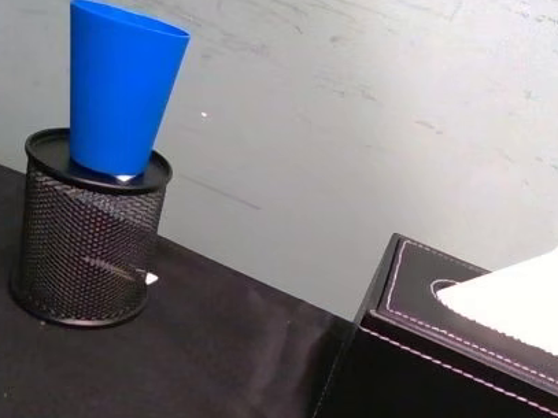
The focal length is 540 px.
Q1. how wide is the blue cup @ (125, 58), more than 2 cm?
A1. yes

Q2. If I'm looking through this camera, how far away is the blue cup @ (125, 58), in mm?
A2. 266 mm

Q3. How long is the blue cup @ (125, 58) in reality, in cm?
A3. 9.2 cm

